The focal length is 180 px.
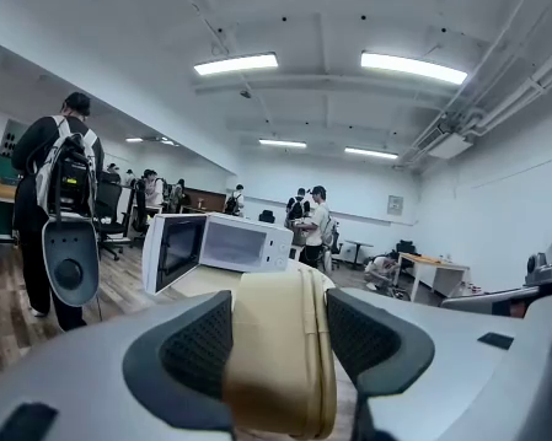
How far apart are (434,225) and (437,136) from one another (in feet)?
7.13

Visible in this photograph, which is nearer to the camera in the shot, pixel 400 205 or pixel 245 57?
pixel 245 57

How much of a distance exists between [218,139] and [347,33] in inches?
145.74

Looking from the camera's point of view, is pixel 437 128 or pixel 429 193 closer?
pixel 437 128

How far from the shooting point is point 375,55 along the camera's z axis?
1.28 m

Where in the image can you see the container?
(279, 350)

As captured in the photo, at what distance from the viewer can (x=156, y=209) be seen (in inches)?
133.36

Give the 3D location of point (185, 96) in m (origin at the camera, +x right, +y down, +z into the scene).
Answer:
(-1.826, -2.429, 2.984)

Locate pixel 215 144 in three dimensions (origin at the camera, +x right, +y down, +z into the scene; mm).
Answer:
(-1536, -1913, 4323)

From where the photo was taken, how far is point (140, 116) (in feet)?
7.62

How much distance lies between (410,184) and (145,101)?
6534mm

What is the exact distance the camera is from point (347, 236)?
16.537ft

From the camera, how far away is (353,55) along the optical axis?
192.6 cm

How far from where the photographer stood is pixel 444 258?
298.2 centimetres

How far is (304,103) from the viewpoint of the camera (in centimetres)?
336.2

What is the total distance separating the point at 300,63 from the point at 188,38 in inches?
72.53

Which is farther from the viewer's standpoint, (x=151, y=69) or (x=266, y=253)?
(x=151, y=69)

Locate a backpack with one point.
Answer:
(62, 200)

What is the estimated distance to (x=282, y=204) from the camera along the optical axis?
5494 millimetres
